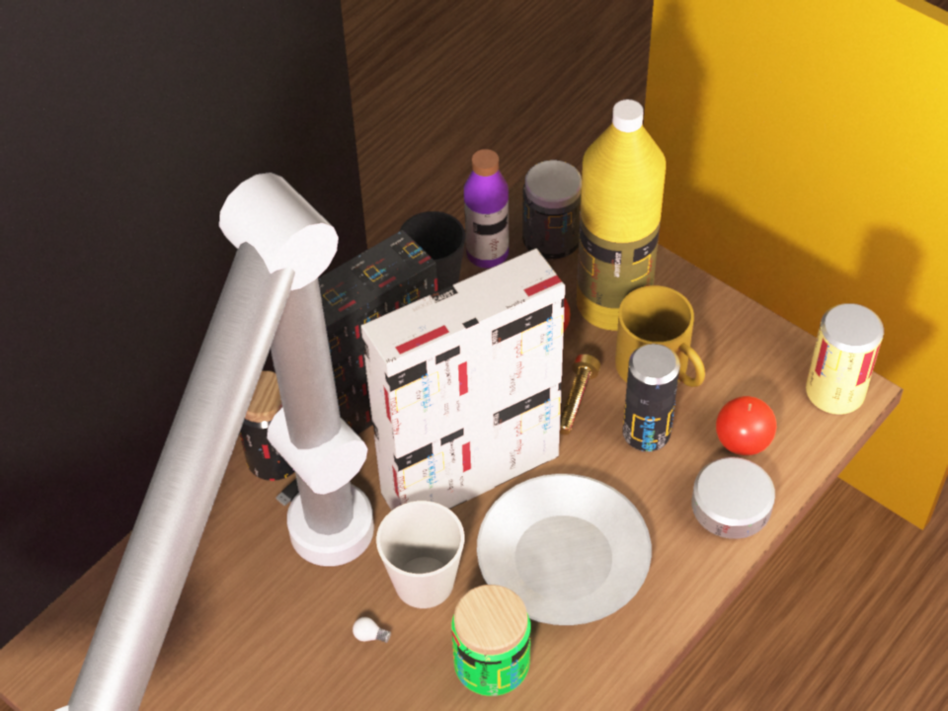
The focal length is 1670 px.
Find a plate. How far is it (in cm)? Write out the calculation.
Position in the image: (565, 548)
Endpoints: (502, 496), (629, 599)
Apparent size = √((629 - 502)² + (599 - 496)²) = 164 px
Real size ≈ 17.7 cm
Distance = focal length · real size / apparent size = 1670 · 17.7 / 164 = 180.2 cm
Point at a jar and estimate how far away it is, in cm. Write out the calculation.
Position in the image: (491, 640)
Endpoints: (452, 640), (529, 640)
Apparent size = 529 - 452 = 77 px
Real size ≈ 7.4 cm
Distance = focal length · real size / apparent size = 1670 · 7.4 / 77 = 160.5 cm
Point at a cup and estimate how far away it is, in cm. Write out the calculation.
Position in the image: (421, 551)
Endpoints: (405, 600), (429, 501)
Apparent size = √((429 - 405)² + (600 - 501)²) = 102 px
Real size ≈ 10.3 cm
Distance = focal length · real size / apparent size = 1670 · 10.3 / 102 = 168.6 cm
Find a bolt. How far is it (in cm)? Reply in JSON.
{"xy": [584, 374], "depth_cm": 186.4}
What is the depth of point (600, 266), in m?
1.845
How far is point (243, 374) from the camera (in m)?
1.335
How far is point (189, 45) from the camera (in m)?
1.960
